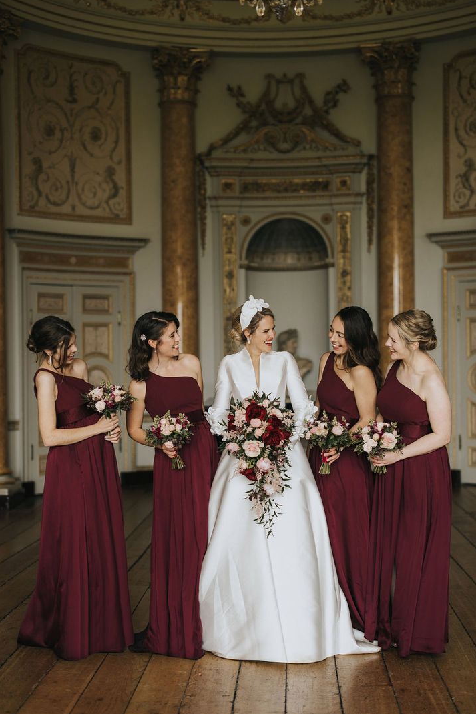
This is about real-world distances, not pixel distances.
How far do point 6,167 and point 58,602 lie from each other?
6.27 m

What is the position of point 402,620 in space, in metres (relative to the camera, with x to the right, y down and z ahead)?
(0.87, 1.40, 4.22)

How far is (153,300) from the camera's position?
400 inches

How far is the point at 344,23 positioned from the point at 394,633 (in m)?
8.01

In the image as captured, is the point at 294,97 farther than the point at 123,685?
Yes

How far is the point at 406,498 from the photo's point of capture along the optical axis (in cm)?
429

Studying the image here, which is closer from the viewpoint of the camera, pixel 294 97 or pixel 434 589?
pixel 434 589

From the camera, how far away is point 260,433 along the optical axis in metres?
3.96

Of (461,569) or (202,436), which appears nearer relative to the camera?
(202,436)

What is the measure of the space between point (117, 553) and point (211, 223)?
257 inches

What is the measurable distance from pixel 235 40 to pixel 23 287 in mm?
4085

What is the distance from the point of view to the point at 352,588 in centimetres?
453

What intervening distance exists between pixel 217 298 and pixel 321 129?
2543mm

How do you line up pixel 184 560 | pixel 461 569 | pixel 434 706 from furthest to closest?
1. pixel 461 569
2. pixel 184 560
3. pixel 434 706

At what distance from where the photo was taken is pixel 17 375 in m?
9.23

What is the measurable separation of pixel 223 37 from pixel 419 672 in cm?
827

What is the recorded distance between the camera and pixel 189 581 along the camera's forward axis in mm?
4270

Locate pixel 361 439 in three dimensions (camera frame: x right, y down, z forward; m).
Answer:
(0.66, 0.44, 4.23)

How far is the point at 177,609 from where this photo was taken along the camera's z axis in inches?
168

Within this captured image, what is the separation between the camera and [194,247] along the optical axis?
1012 centimetres

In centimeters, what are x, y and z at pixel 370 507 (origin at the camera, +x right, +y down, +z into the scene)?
(78, 88, 465)

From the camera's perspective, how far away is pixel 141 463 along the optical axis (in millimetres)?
10133

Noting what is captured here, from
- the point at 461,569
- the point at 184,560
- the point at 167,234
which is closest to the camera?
the point at 184,560
